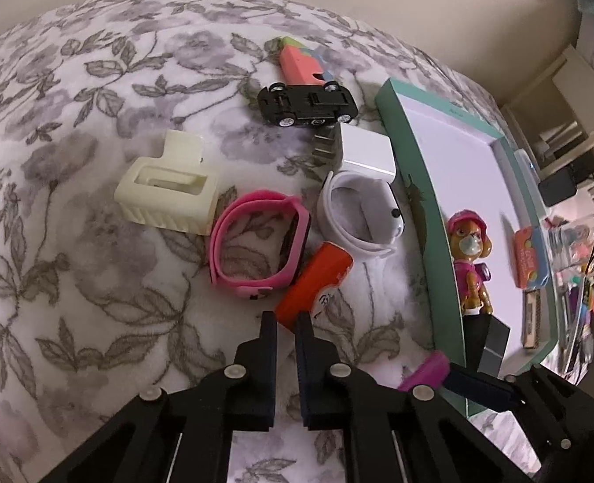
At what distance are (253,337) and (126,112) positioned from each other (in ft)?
0.60

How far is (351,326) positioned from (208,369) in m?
0.09

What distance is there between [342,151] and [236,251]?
0.302 ft

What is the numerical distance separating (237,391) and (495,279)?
0.26 metres

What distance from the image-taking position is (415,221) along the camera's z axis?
19.7 cm

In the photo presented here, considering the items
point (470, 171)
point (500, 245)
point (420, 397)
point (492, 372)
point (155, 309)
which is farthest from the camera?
point (470, 171)

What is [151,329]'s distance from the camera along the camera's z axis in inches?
4.80

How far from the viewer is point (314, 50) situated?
236 mm

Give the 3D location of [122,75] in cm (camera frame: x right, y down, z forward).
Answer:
(-14.7, -14.6, 16.5)

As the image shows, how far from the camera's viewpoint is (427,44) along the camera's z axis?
0.36 meters

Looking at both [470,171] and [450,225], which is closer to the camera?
[450,225]

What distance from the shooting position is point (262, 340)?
0.10 meters

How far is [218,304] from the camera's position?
138 millimetres

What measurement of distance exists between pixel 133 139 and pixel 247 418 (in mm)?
178

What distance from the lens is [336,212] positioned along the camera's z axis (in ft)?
0.59

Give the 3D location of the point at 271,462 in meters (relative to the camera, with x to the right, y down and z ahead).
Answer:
(-0.013, 0.126, 0.116)

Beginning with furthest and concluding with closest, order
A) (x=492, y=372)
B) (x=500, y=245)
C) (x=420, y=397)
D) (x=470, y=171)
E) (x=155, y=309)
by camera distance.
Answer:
(x=470, y=171)
(x=500, y=245)
(x=492, y=372)
(x=155, y=309)
(x=420, y=397)

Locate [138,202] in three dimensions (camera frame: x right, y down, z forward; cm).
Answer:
(-7.6, -2.0, 11.4)

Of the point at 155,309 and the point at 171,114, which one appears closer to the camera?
the point at 155,309

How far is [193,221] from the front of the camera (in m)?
0.13

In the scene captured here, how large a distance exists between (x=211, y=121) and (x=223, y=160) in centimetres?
3.7

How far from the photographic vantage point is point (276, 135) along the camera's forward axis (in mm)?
186
